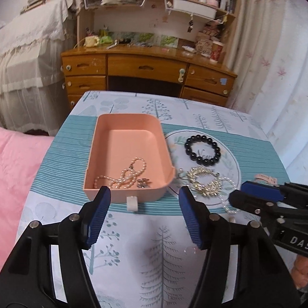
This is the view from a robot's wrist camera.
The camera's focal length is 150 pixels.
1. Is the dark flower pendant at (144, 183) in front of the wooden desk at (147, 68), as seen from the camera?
yes
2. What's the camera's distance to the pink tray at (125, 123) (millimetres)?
The pink tray at (125, 123) sits about 315 millimetres away.
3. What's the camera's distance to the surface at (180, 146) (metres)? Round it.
That's 0.32 metres.
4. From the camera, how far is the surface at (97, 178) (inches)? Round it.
It's 9 inches away.
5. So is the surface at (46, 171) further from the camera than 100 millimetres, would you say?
yes
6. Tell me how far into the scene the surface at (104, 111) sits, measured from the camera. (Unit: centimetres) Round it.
Somewhere near 37 centimetres.
